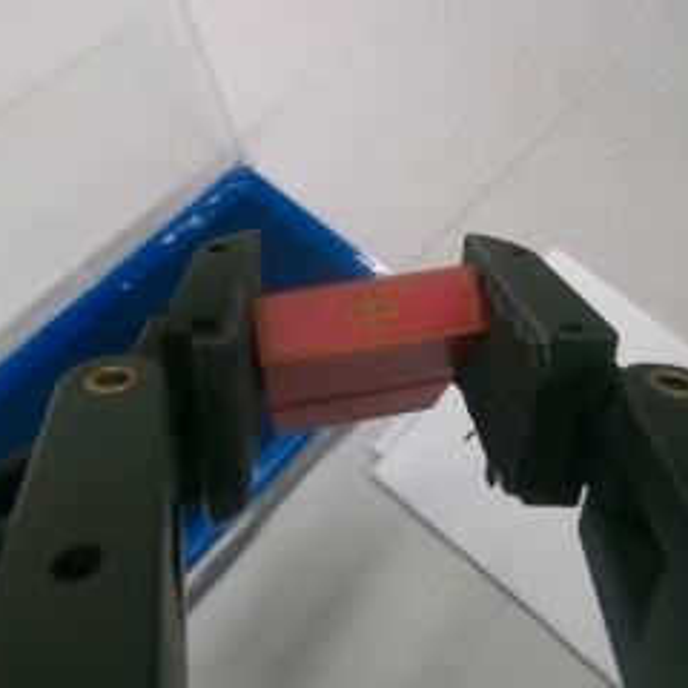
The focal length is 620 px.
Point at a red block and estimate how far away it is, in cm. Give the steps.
Location: (365, 342)
Edge pixels: (261, 366), (482, 330)
Size in the image = √((482 − 261)² + (366 − 330)²) = 224 px
Physical size ≈ 3.5 cm
Depth = focal length × physical size / size in the image = 620 × 3.5 / 224 = 9.7 cm
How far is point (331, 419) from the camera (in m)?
0.123
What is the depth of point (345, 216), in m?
0.229
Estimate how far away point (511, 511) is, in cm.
18.7
